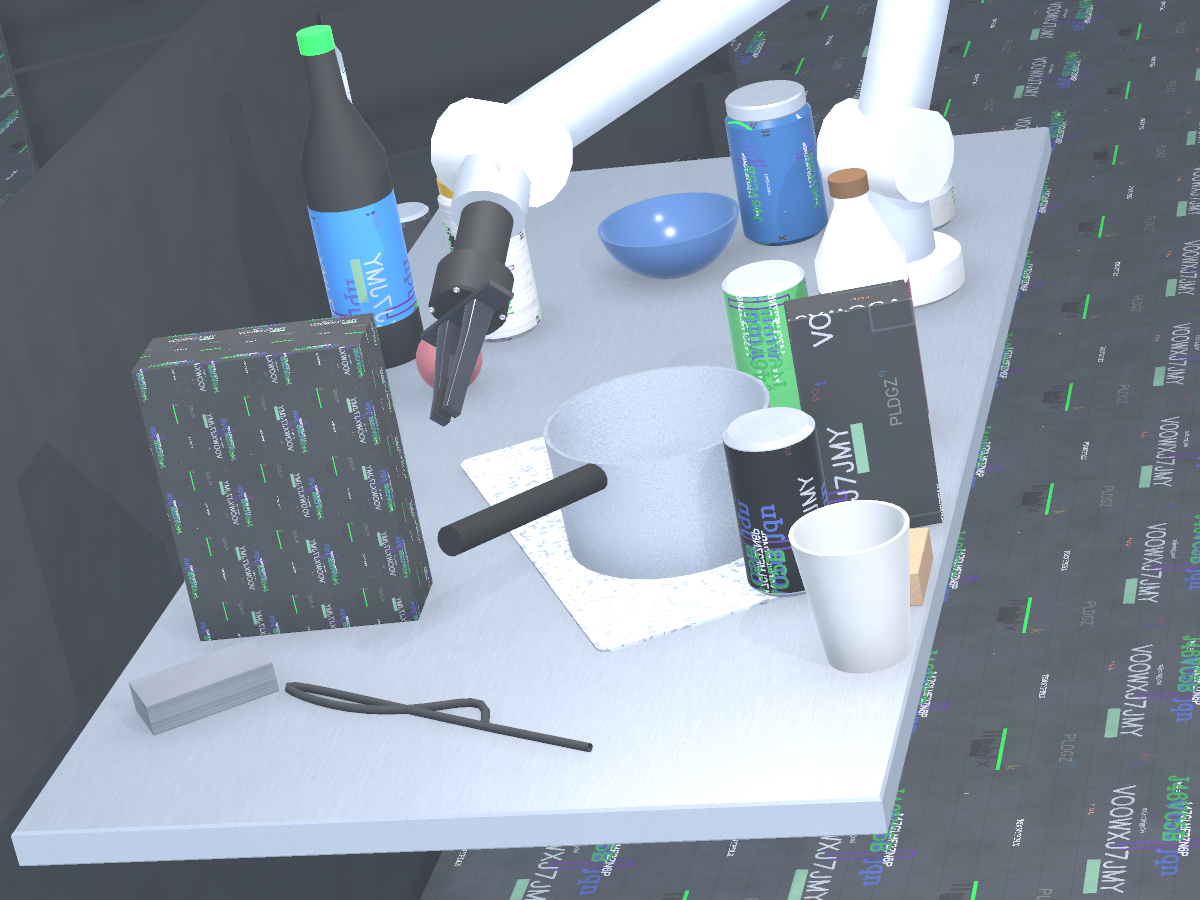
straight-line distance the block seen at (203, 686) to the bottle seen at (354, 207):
0.62 m
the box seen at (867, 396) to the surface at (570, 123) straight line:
0.42 m
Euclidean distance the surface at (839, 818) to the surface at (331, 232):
0.93 m
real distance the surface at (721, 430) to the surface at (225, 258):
0.66 m
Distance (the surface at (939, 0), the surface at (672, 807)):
0.91 m
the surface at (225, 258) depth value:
2.92 m
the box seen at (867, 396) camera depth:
2.30 m
